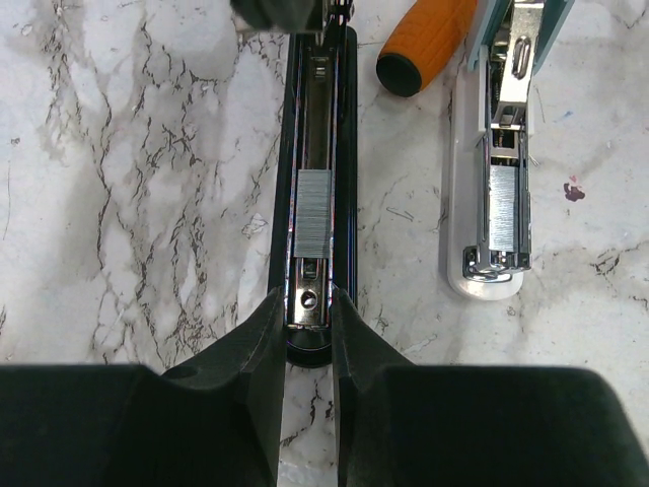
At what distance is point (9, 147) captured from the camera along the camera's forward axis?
0.613ft

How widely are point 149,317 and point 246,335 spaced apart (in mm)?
92

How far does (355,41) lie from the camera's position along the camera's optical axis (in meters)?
0.17

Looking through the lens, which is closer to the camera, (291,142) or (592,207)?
(291,142)

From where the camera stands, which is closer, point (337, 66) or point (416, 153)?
point (337, 66)

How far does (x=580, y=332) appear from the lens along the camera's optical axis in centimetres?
16.4

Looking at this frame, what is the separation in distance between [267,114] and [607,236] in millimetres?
161

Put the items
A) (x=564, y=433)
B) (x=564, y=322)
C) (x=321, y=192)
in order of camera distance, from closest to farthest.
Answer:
(x=564, y=433) → (x=321, y=192) → (x=564, y=322)

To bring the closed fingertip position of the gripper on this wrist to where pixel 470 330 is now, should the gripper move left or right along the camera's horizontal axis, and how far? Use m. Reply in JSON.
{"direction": "right", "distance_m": 0.066}

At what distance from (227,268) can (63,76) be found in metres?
0.13

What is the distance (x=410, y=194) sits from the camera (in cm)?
17.7

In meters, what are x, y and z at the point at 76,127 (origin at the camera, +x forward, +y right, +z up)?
(0.188, -0.120, 0.058)

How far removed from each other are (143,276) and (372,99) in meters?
0.13

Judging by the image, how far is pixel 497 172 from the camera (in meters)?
0.15

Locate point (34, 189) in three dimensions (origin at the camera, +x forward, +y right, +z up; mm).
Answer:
(183, -136, 27)

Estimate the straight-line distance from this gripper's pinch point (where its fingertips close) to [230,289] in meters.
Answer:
0.04

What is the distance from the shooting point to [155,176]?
18.2 centimetres

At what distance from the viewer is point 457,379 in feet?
0.11

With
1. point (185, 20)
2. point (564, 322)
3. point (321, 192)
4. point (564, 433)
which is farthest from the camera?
point (185, 20)

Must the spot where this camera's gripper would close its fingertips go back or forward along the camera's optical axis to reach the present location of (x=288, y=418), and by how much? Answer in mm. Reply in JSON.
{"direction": "back", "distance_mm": 48}

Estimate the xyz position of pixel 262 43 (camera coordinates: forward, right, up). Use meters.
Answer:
(0.192, -0.032, 0.100)

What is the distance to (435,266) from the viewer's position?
17.1 centimetres

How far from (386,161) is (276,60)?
0.07m

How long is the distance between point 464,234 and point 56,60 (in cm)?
21.2

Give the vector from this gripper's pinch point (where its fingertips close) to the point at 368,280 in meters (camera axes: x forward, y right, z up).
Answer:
(0.021, 0.024, 0.005)

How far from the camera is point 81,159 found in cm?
18.4
